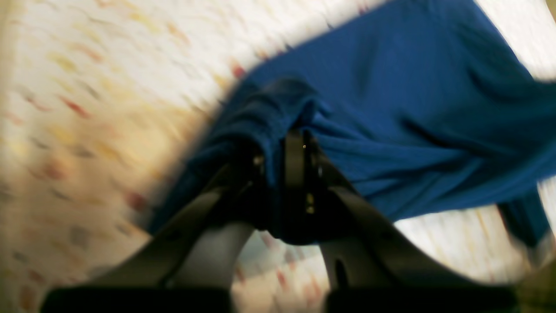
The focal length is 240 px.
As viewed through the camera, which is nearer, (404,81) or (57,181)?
(57,181)

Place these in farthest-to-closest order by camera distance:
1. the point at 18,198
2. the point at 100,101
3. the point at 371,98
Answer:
the point at 371,98 → the point at 100,101 → the point at 18,198

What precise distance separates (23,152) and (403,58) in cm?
40.6

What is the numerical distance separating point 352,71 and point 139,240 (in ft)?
0.930

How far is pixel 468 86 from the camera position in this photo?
306mm

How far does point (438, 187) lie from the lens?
0.256 metres

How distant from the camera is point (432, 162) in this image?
0.265 metres

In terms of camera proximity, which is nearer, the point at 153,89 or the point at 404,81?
the point at 153,89

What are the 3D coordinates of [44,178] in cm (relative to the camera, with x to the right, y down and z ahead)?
(-20.6, 1.7, 20.1)

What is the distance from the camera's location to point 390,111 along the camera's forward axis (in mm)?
273

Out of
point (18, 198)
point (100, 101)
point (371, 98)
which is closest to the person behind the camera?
point (18, 198)

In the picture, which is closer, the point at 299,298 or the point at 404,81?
the point at 299,298

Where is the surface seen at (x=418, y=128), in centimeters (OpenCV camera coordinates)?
(15.9, -3.6, 27.4)

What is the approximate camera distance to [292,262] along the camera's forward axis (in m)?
0.240

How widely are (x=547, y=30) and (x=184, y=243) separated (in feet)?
2.181

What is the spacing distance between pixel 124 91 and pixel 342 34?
0.254 metres

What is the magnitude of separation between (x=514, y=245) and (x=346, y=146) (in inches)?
10.28

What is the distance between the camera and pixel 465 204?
0.265 metres

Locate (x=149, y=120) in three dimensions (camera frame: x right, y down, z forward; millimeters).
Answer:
(-132, -39, 235)

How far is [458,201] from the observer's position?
262mm

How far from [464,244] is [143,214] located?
1.186 feet

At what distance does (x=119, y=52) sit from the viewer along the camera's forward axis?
0.787 ft

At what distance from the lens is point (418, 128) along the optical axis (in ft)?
0.900
